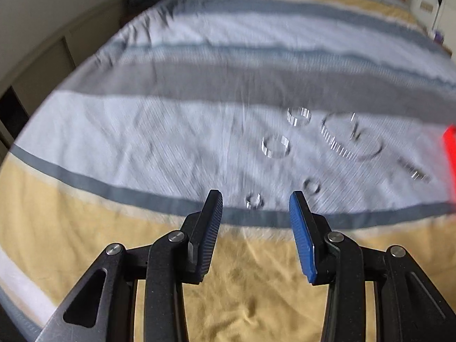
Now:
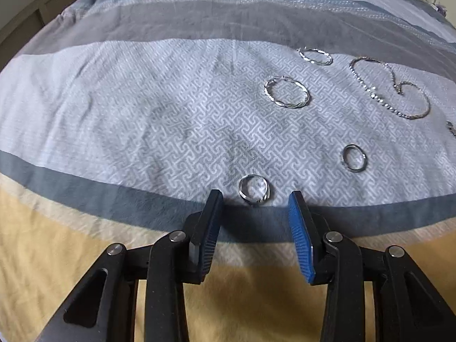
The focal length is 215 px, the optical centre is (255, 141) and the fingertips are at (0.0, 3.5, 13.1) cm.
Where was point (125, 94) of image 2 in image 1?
[176, 143]
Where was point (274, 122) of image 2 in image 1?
[266, 165]
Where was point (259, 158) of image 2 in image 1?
[256, 185]
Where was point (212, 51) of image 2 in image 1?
[229, 114]
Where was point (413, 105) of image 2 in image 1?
[366, 148]
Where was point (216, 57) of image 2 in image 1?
[232, 119]
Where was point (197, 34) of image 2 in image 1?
[218, 98]
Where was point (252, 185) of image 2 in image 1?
[252, 199]
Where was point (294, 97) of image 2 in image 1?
[279, 150]
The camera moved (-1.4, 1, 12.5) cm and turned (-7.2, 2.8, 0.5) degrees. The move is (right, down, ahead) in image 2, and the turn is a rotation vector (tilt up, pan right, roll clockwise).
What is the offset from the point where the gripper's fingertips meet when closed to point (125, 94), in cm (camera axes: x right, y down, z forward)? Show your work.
In image 1: (176, 143)
Lens distortion: too large to triangulate
Depth ≈ 16.2 cm
Right of the camera ≈ -11.5 cm
Down from the camera ≈ -4.2 cm
From the fingertips = (right, down, depth) - fingertips = (-11.5, -4.2, 16.2) - (0.0, 3.5, 13.1) = (-11.5, -7.7, 3.1) cm
Between the fingers? no
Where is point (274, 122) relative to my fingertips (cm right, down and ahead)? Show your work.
In image 1: (266, 165)
Lens distortion: too large to triangulate
Depth ≈ 15.9 cm
Right of the camera = (x - centre x) * depth / focal length = (274 - 255) * 15.9 / 215 = 1.4 cm
Down from the camera = (y - centre y) * depth / focal length = (122 - 141) * 15.9 / 215 = -1.4 cm
From the fingertips = (right, down, depth) - fingertips = (1.4, -1.4, 15.9) - (0.0, 3.5, 13.1) = (1.4, -4.9, 2.8) cm
Between the fingers? no
